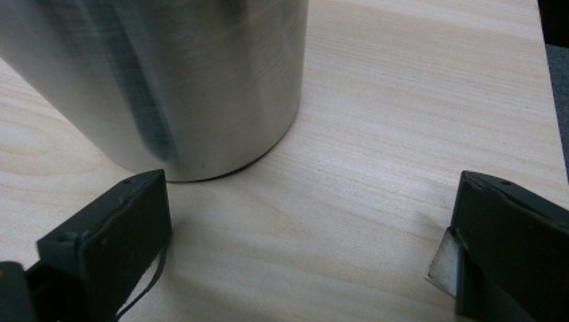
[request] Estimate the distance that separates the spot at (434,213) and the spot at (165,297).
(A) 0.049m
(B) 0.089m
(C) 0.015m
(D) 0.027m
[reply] (B)
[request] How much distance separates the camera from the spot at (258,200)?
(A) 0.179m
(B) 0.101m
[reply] (B)
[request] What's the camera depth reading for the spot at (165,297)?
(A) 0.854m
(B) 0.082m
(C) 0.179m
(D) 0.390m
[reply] (B)
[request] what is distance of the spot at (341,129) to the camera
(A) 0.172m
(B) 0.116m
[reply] (B)
